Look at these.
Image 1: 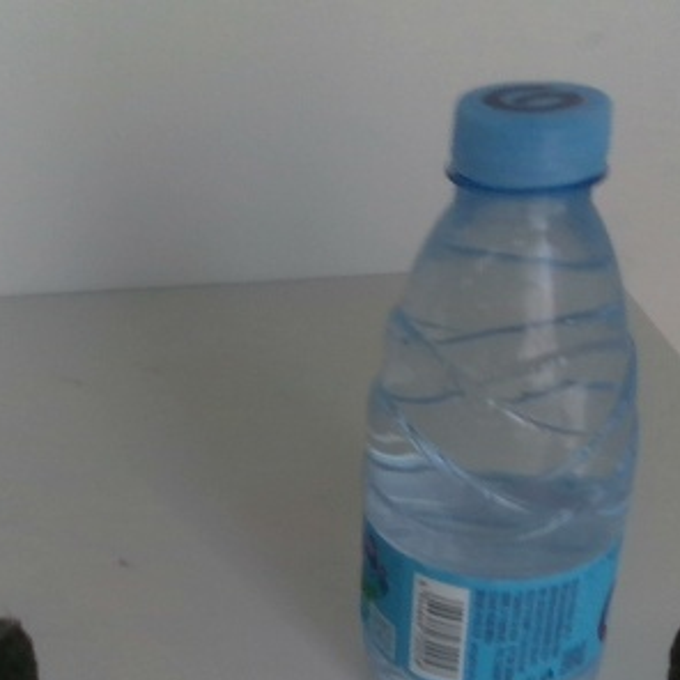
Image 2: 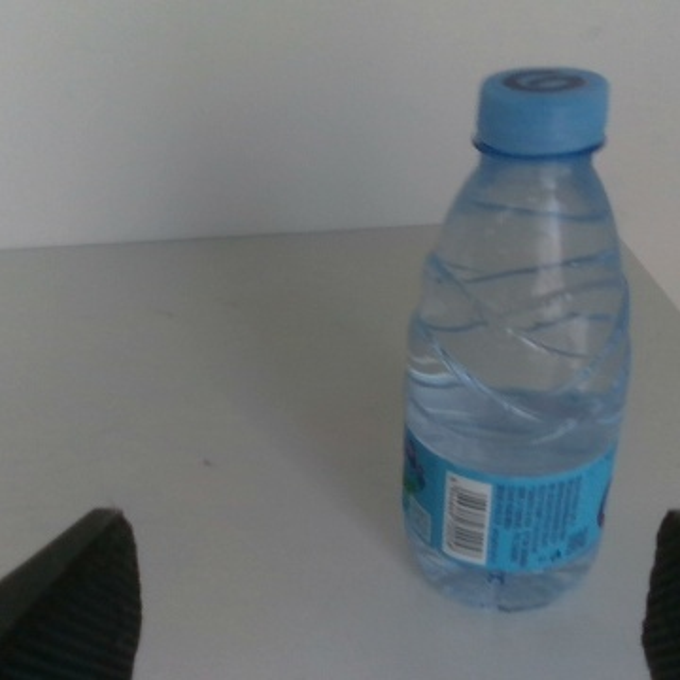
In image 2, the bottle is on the right.
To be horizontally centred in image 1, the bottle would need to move left.
